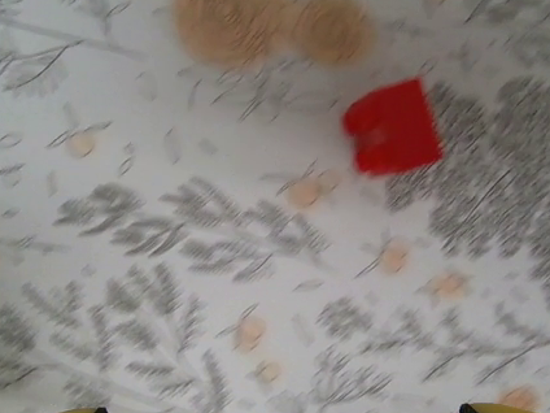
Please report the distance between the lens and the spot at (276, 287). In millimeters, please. 209 mm
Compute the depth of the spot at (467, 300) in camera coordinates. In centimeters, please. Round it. 22 cm
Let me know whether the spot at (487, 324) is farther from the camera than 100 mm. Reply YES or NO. YES
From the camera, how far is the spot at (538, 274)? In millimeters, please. 227 mm
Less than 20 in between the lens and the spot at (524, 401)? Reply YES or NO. YES
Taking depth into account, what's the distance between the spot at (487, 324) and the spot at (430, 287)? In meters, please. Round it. 0.03 m
